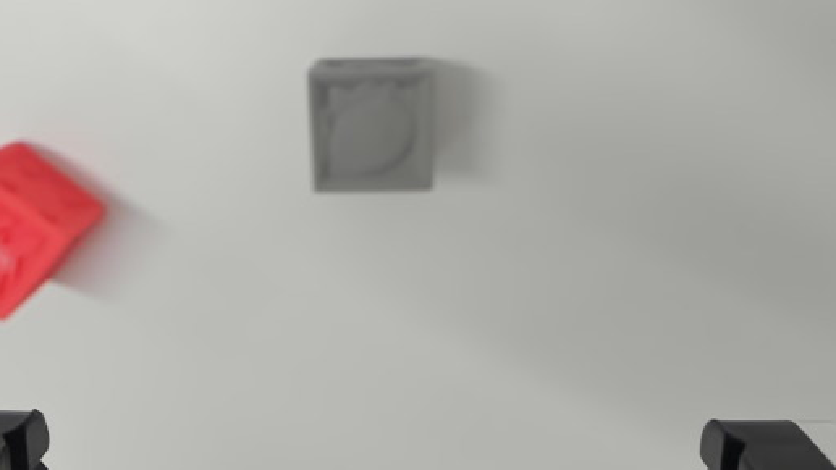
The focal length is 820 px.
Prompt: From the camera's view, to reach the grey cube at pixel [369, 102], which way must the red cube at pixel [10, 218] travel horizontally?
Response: right

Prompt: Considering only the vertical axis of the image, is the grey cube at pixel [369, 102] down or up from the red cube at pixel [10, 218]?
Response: up

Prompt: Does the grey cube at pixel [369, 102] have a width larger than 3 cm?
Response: yes

